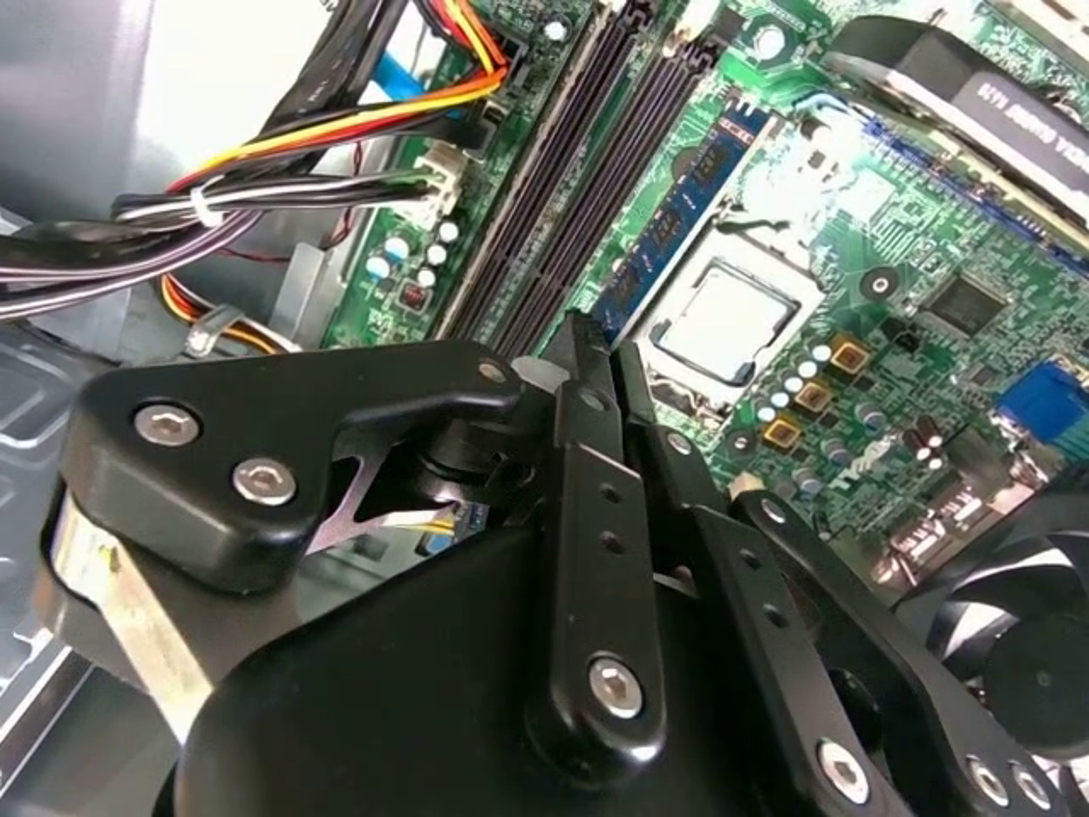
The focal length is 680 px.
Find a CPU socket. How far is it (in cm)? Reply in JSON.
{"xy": [730, 322], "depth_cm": 22.8}
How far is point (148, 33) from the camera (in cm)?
21.2
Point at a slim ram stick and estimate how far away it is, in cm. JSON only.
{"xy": [676, 223], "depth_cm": 21.5}
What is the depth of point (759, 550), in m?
0.099
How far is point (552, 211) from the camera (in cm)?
21.3
